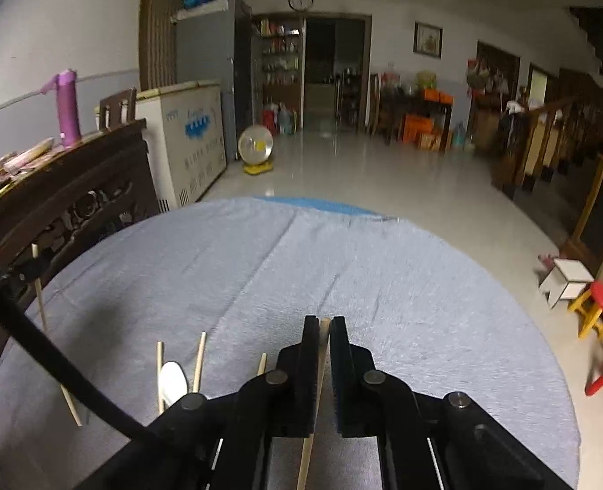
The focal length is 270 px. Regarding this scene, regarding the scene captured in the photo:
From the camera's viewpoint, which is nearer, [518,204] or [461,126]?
[518,204]

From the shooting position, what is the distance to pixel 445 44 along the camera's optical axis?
301.4 centimetres

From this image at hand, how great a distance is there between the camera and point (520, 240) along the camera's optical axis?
1.580 m

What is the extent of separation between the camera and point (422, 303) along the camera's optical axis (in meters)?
0.323

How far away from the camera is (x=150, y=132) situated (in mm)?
1347

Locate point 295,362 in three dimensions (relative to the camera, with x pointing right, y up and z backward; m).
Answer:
(-0.003, -0.044, -0.095)

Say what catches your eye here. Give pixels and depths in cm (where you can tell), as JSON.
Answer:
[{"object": "white spoon", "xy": [172, 380], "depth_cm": 23.6}, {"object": "black cable", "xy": [50, 353]}]

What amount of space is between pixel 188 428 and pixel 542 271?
204.0 centimetres

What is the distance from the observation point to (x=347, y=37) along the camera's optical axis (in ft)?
11.306

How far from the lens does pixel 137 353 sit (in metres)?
0.259

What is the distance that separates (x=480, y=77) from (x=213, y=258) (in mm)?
5018

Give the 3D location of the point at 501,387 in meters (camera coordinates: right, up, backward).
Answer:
(0.215, -0.155, -0.206)

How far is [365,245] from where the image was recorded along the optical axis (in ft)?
1.411

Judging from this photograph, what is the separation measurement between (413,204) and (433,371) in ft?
6.347

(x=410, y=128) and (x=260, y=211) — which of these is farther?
(x=410, y=128)

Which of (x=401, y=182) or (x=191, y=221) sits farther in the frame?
(x=401, y=182)

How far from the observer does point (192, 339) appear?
284mm

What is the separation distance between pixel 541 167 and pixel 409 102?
1.996m
